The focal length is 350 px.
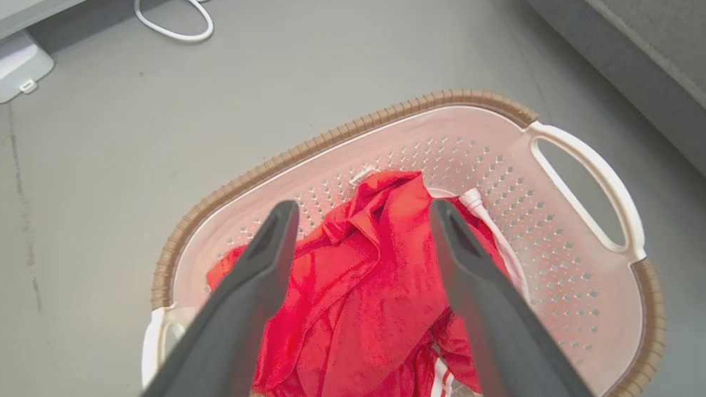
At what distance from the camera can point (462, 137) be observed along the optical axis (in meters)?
0.290

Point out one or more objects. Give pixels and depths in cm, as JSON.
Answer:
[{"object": "red clothing", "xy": [362, 309], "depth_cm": 25.4}, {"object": "white power strip", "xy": [4, 69], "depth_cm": 45.8}, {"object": "basket", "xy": [348, 128], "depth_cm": 25.3}]

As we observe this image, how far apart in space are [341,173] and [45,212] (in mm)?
373

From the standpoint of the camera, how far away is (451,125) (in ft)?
0.922

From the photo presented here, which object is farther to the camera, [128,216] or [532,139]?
[128,216]

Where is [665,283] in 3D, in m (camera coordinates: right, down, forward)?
(0.335, 0.092, 0.343)

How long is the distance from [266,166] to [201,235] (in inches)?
2.55

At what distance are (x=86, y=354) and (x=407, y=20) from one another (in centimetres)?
55.8

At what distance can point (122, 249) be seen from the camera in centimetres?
39.6

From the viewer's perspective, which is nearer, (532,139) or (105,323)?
(532,139)

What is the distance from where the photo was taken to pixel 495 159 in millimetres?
288

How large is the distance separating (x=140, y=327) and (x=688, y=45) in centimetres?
58.4

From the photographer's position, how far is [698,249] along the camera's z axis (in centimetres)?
35.1

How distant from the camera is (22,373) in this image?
0.358 meters

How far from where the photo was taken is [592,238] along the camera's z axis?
233mm

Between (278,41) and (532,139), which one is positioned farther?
(278,41)

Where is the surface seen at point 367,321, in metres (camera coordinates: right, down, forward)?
(0.011, 0.087, 0.248)

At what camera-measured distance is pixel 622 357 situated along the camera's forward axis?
0.200 metres
